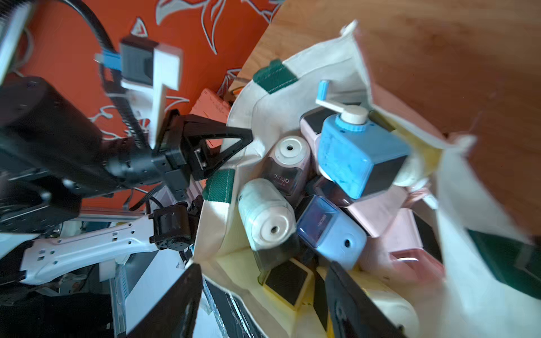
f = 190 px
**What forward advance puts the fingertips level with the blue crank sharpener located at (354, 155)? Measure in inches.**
4.2 in.

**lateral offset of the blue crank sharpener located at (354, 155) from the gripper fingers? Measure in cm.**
Right: 8.5 cm.

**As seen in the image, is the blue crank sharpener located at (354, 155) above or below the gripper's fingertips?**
Above.

